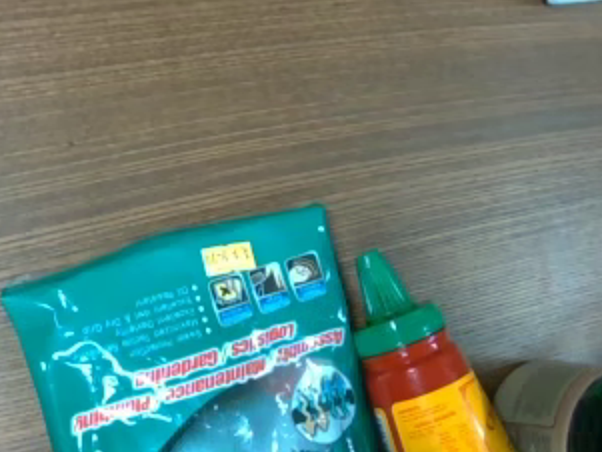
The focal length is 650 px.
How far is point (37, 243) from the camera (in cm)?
27.3
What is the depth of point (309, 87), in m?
0.322
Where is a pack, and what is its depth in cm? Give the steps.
Location: (187, 341)
Edges: (53, 443), (358, 370)
Apparent size = √((358 − 53)² + (443 − 370)²) = 314 px
True size ≈ 12.7 cm
Distance = focal length × true size ÷ apparent size = 650 × 12.7 ÷ 314 = 26.3 cm
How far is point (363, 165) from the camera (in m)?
0.323
